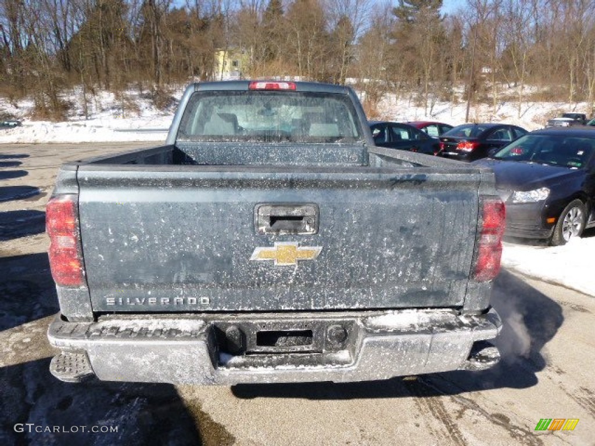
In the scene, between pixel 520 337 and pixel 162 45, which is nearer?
pixel 520 337

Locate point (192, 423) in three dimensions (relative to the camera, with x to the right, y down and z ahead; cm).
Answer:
(-66, 125, 282)

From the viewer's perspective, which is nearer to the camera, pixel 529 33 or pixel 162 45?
pixel 529 33

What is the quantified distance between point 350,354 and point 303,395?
2.94 feet

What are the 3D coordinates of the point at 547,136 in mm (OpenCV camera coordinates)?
(4323, -1501, 7793)

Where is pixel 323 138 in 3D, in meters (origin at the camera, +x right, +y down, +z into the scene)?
(0.25, -0.78, 4.18)

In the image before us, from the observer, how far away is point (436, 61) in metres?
47.8

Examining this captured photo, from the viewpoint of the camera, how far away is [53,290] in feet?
16.5

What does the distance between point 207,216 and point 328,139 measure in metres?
2.23

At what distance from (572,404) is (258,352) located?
2239 mm

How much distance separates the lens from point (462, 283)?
2.44m

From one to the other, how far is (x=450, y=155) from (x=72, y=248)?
12442 millimetres

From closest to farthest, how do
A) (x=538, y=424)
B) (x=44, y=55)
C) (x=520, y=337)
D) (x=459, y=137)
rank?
1. (x=538, y=424)
2. (x=520, y=337)
3. (x=459, y=137)
4. (x=44, y=55)

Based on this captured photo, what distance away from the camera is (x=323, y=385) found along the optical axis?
323cm

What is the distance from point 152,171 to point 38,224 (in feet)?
22.6

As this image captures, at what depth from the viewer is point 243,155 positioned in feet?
13.4

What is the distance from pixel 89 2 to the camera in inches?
1586

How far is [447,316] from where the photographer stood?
245 cm

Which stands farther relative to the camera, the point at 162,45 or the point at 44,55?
the point at 162,45

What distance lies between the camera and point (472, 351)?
2.54m

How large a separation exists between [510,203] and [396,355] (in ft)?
16.4

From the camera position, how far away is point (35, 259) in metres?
6.04

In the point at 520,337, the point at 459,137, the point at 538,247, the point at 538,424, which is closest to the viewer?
the point at 538,424
